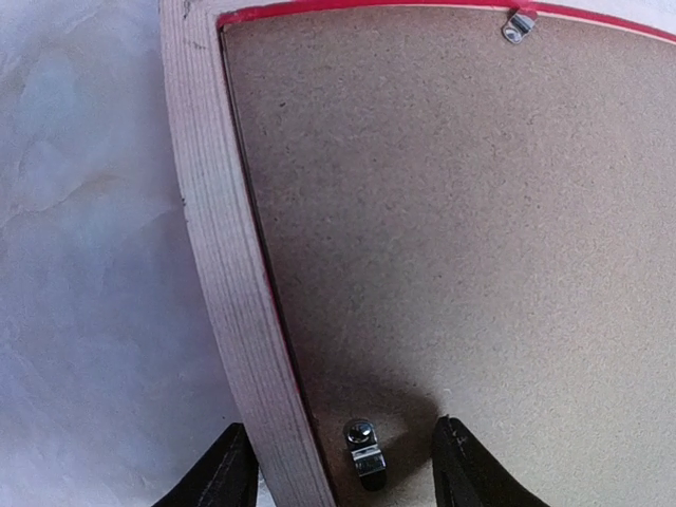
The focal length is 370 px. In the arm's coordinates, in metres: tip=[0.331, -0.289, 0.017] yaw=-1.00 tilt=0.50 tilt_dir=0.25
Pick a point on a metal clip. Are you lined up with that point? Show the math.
Metal clip: pixel (364, 454)
Where the gripper would land: (339, 429)
Offset right in the image ≈ 0.007 m
Offset up in the image ≈ -0.009 m
Image right, in the arm's axes = (cos(yaw), sin(yaw)) = (cos(-1.00), sin(-1.00)) = (0.540, -0.841)
Image up, in the arm's axes = (-sin(yaw), cos(yaw)) = (0.841, 0.540)
Move = offset right · image right + offset up · image up = 0.007 · (0.540, -0.841) + (-0.009) · (0.841, 0.540) = (-0.004, -0.011) m
Target = tip + move = (0.331, -0.289) + (-0.004, -0.011) = (0.327, -0.300) m
Distance to move = √((-0.004)² + (-0.011)²) = 0.012 m
Lined up (within 0.02 m)? 0.012 < 0.02, so yes
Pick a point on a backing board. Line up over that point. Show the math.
Backing board: pixel (454, 211)
Where the gripper would land: (339, 429)
Offset right in the image ≈ 0.035 m
Offset up in the image ≈ 0.062 m
Image right, in the arm's axes = (cos(yaw), sin(yaw)) = (cos(-1.00), sin(-1.00)) = (0.540, -0.841)
Image up, in the arm's axes = (-sin(yaw), cos(yaw)) = (0.841, 0.540)
Move = offset right · image right + offset up · image up = 0.035 · (0.540, -0.841) + 0.062 · (0.841, 0.540) = (0.071, 0.004) m
Target = tip + move = (0.331, -0.289) + (0.071, 0.004) = (0.402, -0.285) m
Distance to move = √(0.071² + 0.004²) = 0.071 m
Already lined up (within 0.02 m)? 0.071 ≥ 0.02, so no
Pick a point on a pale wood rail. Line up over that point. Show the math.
Pale wood rail: pixel (227, 264)
Where the gripper would land: (339, 429)
Offset right in the image ≈ -0.029 m
Offset up in the image ≈ 0.048 m
Image right, in the arm's axes = (cos(yaw), sin(yaw)) = (cos(-1.00), sin(-1.00)) = (0.540, -0.841)
Image up, in the arm's axes = (-sin(yaw), cos(yaw)) = (0.841, 0.540)
Move = offset right · image right + offset up · image up = -0.029 · (0.540, -0.841) + 0.048 · (0.841, 0.540) = (0.025, 0.050) m
Target = tip + move = (0.331, -0.289) + (0.025, 0.050) = (0.356, -0.239) m
Distance to move = √(0.025² + 0.050²) = 0.056 m
Already lined up (within 0.02 m)? 0.056 ≥ 0.02, so no
